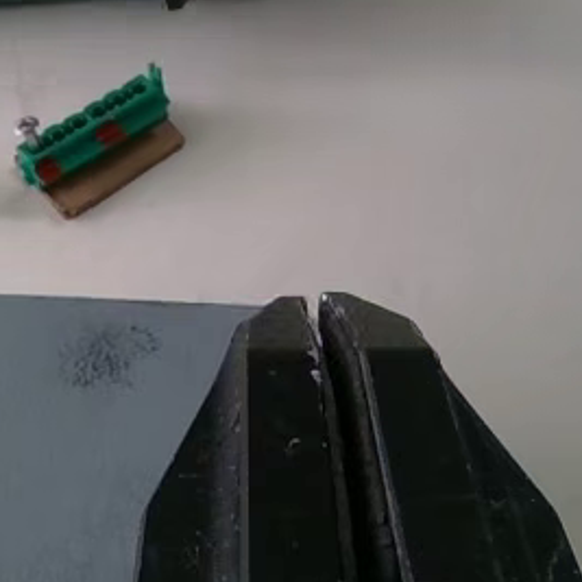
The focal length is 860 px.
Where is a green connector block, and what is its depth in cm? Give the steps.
Location: (127, 112)
Endpoints: (22, 175), (161, 90)
Size in pixels = sqrt((161 - 22)^2 + (175 - 90)^2) = 163 px
True size ≈ 4.6 cm
Distance from the camera = focal length * true size / size in pixels = 860 * 4.6 / 163 = 24.3 cm
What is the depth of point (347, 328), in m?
0.081
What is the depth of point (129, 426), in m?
0.141
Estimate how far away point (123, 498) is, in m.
0.133
